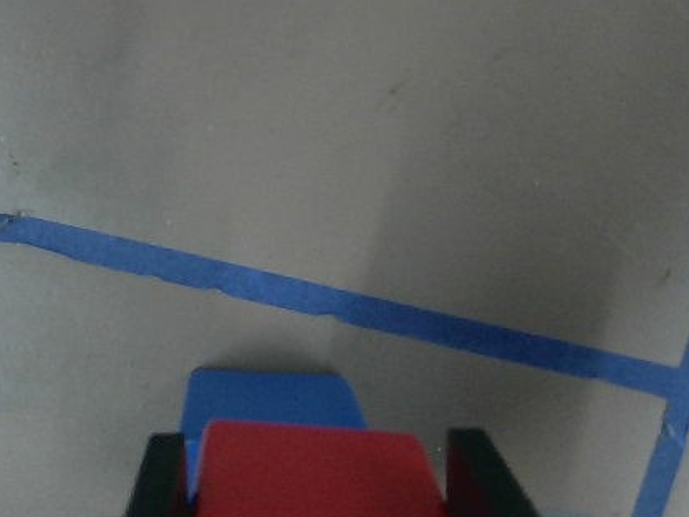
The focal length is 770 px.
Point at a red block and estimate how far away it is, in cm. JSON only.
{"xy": [305, 509], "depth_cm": 14.2}
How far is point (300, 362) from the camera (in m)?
0.234
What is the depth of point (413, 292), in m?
0.233
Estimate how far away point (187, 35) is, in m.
0.222
